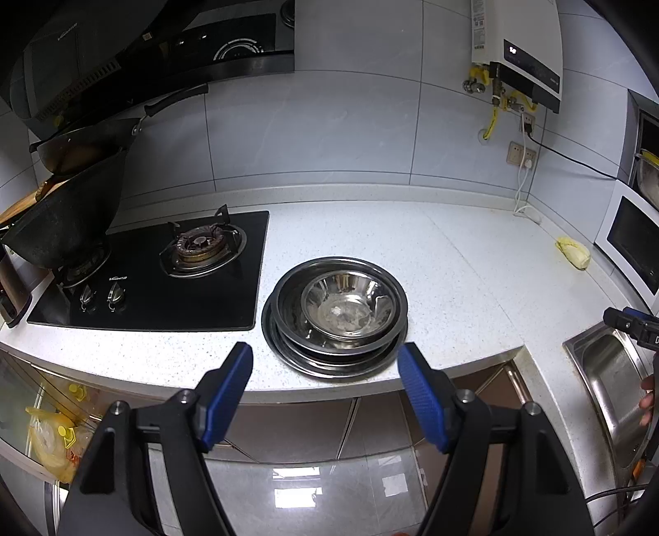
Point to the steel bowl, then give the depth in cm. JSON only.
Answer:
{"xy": [348, 307], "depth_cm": 38.2}

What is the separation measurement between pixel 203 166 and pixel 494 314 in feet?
2.628

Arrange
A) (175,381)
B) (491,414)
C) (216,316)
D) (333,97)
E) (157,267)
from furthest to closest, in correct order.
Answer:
(333,97)
(157,267)
(216,316)
(175,381)
(491,414)

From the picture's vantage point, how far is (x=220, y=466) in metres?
0.769

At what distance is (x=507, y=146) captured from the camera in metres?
0.655

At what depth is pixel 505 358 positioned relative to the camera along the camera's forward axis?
34.1 cm

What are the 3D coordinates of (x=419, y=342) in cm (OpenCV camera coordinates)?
(13.9, 9.7, 35.1)

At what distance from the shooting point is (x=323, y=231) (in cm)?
59.8

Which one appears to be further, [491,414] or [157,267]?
[157,267]

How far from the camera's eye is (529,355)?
0.315 m

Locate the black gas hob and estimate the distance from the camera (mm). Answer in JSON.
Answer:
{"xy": [164, 284], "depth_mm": 431}

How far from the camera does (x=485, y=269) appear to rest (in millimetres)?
498

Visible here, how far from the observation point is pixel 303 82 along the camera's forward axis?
0.506m

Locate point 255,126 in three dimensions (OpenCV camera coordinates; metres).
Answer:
(-0.189, -0.402, 0.571)

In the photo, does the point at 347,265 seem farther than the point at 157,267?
No

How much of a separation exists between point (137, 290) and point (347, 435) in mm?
560

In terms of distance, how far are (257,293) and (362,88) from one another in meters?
0.582

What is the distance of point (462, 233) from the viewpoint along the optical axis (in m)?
0.621

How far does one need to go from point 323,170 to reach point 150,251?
20.63 inches
